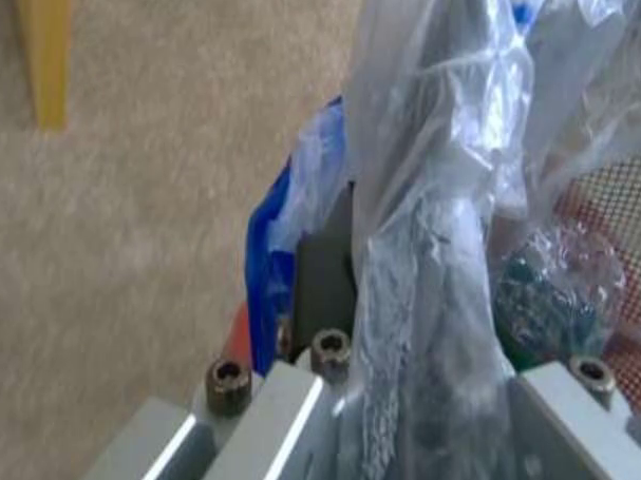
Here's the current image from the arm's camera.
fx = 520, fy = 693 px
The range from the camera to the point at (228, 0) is 664 mm.
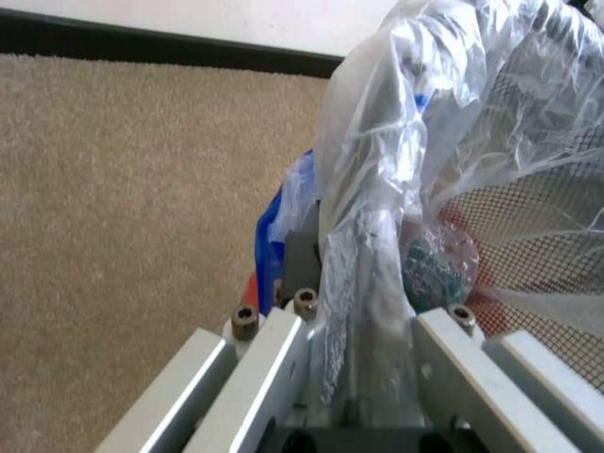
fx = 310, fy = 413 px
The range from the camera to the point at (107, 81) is 497 mm.
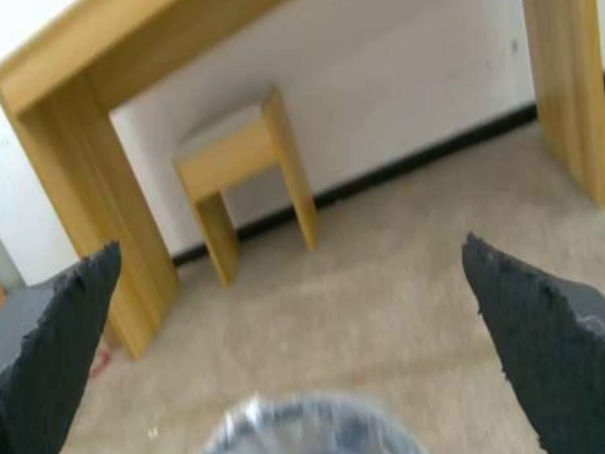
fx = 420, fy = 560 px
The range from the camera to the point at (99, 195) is 1397 mm.
